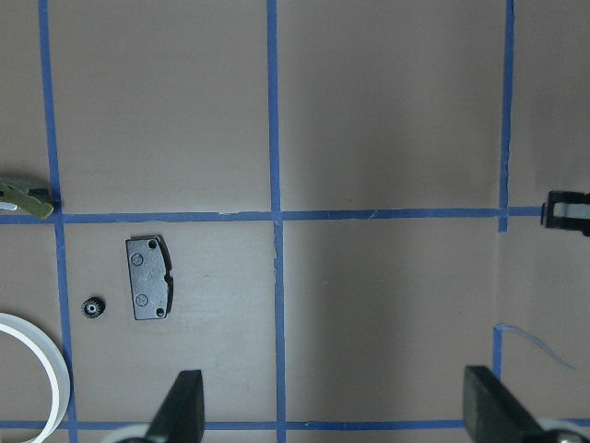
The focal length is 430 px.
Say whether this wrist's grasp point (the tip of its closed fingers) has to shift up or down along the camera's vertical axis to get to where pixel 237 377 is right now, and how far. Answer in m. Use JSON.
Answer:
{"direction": "down", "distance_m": 0.115}

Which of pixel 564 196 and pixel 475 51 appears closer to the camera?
pixel 564 196

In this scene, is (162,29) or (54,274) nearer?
(162,29)

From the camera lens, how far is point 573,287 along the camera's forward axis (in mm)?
464

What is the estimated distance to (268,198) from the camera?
46.0cm

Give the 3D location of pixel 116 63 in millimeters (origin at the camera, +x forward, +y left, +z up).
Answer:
(448, 190, 168)

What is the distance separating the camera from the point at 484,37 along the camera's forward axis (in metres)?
0.439

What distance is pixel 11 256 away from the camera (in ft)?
1.548

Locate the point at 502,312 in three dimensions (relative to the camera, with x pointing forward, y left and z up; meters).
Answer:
(0.468, -0.225, -0.097)

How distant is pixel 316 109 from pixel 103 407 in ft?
1.348

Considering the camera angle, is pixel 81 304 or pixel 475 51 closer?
pixel 475 51

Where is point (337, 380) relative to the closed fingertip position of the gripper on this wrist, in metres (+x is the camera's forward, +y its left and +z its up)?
(0.319, -0.033, -0.119)

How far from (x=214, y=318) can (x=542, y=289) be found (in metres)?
0.360

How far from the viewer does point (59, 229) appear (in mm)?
468

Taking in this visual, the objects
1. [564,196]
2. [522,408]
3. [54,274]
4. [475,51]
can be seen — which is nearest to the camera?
[522,408]

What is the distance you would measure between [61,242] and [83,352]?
12.6cm

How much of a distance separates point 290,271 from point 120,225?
193 mm

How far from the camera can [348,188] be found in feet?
1.500

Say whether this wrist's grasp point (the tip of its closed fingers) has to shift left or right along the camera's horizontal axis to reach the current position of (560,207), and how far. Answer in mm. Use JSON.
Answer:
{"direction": "right", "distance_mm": 186}

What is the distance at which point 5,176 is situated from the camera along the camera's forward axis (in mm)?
463

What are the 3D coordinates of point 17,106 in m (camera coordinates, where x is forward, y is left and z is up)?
(0.455, 0.298, 0.125)

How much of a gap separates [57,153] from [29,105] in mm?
58

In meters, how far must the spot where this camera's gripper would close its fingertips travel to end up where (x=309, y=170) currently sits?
0.317

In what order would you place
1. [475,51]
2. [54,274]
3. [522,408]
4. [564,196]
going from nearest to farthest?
1. [522,408]
2. [564,196]
3. [475,51]
4. [54,274]

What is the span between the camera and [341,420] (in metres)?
0.484

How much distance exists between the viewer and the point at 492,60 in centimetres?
44.1

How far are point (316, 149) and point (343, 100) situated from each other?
58 mm
